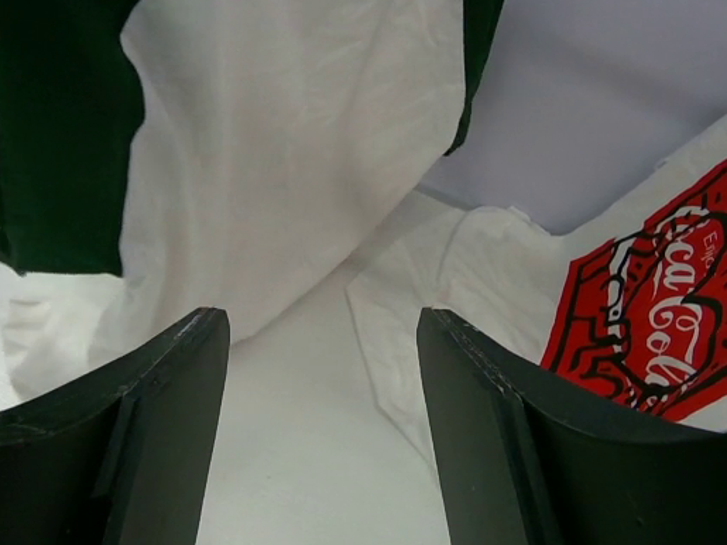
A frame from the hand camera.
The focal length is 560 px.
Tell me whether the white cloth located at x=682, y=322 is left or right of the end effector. right
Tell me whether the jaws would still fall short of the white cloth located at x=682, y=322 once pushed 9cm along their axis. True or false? true
